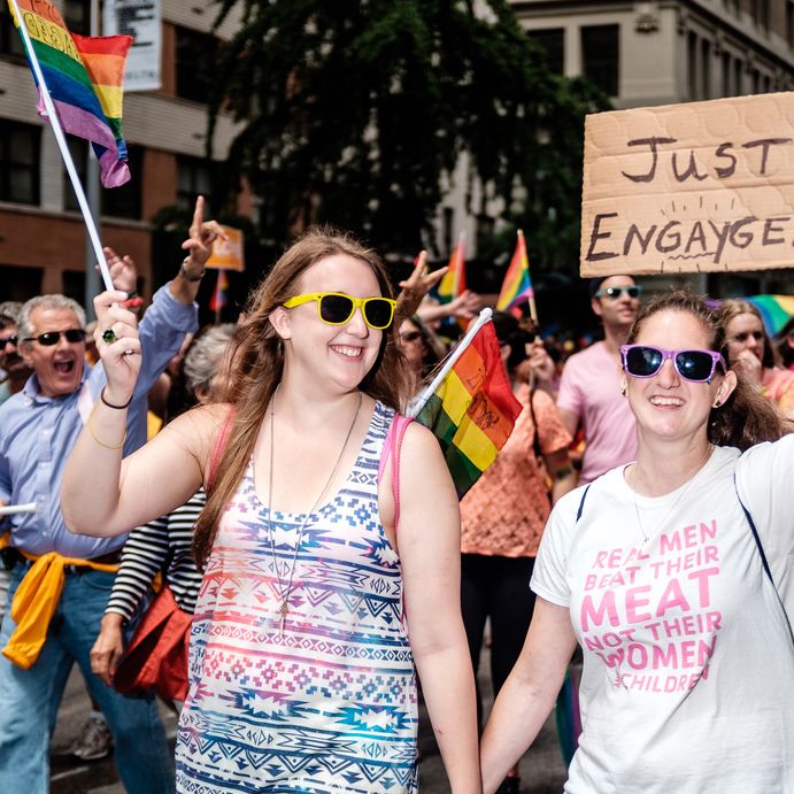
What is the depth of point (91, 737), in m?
6.67
